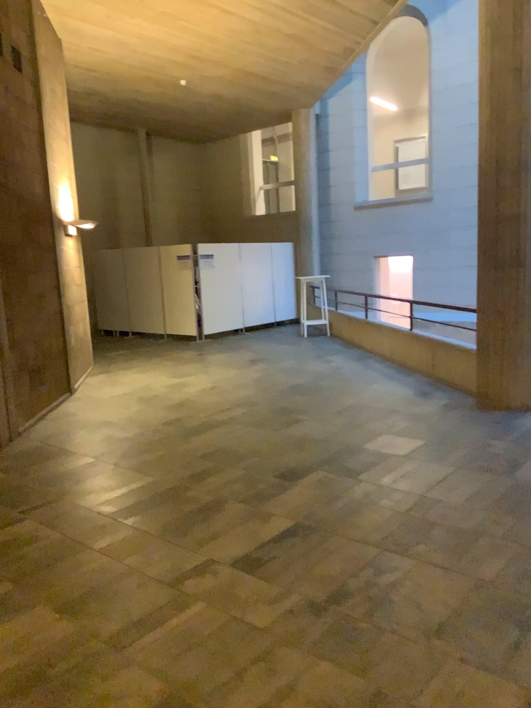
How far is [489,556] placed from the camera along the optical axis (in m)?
2.89

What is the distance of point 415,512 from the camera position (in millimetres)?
3441

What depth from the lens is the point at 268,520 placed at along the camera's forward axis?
3438mm

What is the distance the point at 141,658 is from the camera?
2.27 m

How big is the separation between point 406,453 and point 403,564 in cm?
163

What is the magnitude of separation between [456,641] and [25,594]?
1941mm

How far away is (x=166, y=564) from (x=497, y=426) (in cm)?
319

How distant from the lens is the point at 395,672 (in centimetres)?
214

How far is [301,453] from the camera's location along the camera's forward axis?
14.9ft

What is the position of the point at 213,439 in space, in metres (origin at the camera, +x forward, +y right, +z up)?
(4.94, -0.44, -0.79)

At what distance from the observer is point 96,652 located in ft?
7.59

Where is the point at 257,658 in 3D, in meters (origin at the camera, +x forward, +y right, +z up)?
(2.24, -0.03, -1.20)

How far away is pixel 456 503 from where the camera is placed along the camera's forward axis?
11.5 ft

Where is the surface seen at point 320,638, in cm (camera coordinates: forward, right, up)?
(233, 23, -117)

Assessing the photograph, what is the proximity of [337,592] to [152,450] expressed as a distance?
2.45 metres

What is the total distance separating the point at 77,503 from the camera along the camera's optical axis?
378cm

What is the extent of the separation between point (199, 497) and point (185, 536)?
21.4 inches
